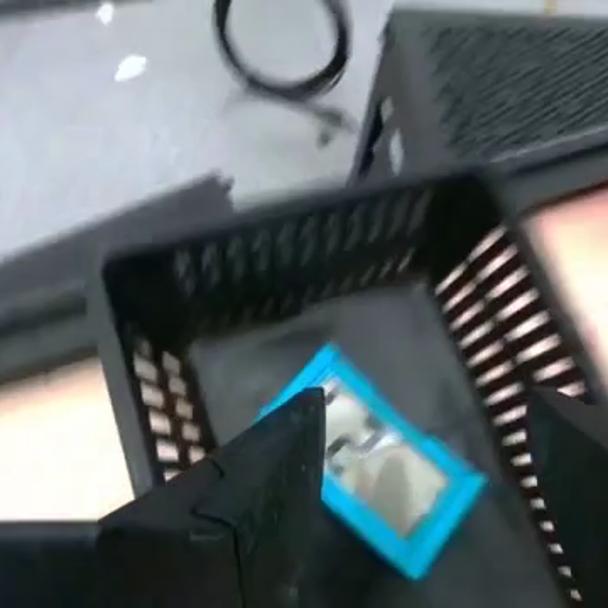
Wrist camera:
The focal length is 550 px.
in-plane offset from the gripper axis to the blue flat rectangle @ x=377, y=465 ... 0.9 cm to the left, then 3.9 cm down
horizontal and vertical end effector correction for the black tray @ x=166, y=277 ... 6.2 cm to the left, then 1.6 cm up
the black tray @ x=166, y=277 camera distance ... 13.7 cm
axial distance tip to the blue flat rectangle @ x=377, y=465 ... 3.4 cm
